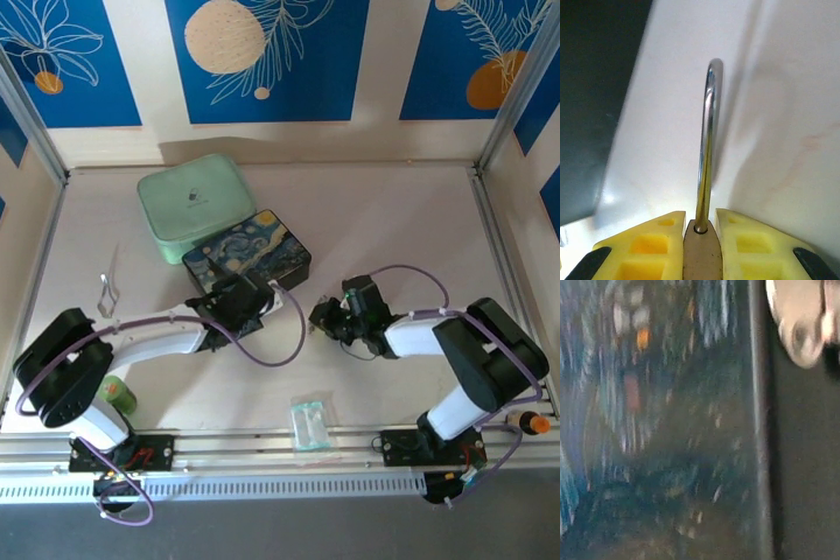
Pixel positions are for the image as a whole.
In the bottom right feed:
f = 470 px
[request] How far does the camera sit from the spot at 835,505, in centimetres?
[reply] 7.3 cm.
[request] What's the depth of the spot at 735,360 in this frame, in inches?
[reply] 2.7 in.
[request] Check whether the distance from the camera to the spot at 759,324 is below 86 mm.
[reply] Yes.
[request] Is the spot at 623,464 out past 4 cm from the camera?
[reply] Yes.
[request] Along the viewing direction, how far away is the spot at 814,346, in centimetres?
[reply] 7.3 cm.
